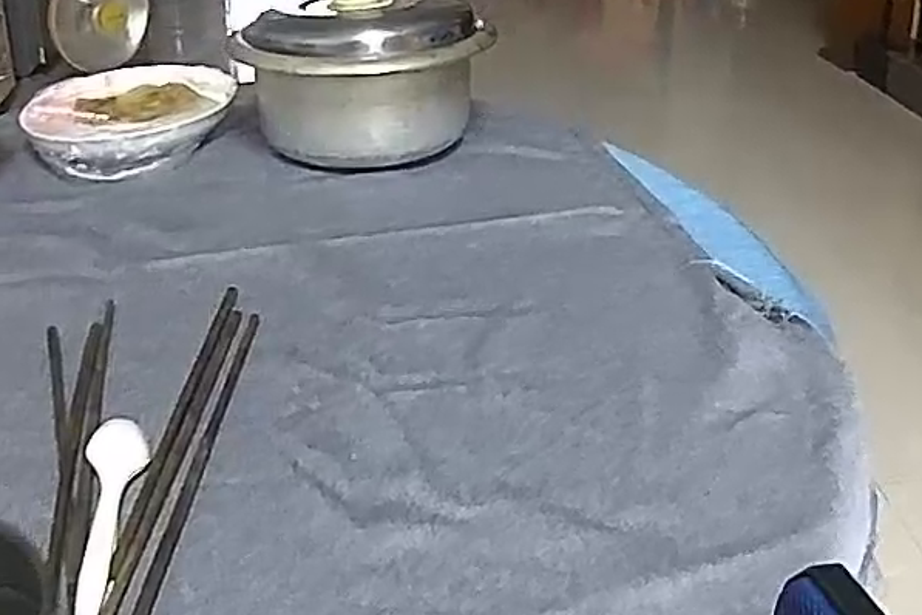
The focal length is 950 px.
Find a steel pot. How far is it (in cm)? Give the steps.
Position in the image: (359, 79)
Opposite edges: (258, 116), (485, 24)
Span in pixels = sqrt((485 - 258)^2 + (116 - 24)^2) = 245 px
Real span ≈ 19.7 cm
Distance = focal length * real span / span in pixels = 950 * 19.7 / 245 = 76.4 cm
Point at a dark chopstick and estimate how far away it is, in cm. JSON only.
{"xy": [196, 468], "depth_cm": 44.7}
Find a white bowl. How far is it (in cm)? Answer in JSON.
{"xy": [85, 149], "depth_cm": 75.4}
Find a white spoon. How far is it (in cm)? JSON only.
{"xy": [119, 448], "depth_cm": 44.5}
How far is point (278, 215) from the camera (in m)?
0.69
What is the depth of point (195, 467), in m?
0.45
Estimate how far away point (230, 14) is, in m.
3.75
